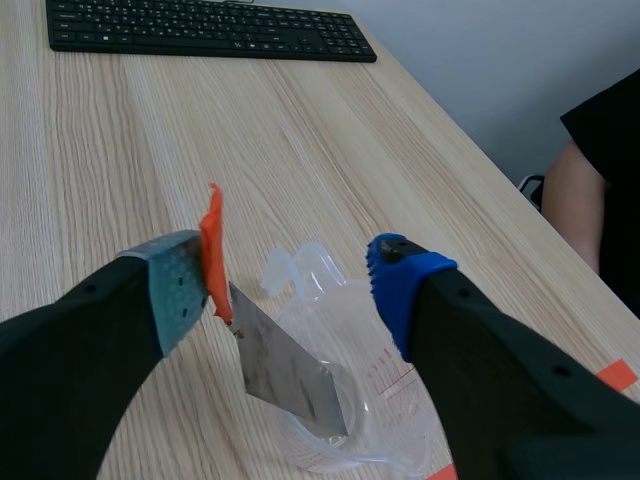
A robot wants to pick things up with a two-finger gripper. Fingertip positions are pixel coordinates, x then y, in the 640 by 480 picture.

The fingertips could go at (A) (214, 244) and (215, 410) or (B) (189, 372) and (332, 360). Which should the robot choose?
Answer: B

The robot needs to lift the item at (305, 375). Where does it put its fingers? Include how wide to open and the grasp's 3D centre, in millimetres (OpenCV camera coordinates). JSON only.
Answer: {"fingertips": [[189, 351], [370, 391]], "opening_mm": 89, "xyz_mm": [-20, 64, 186]}

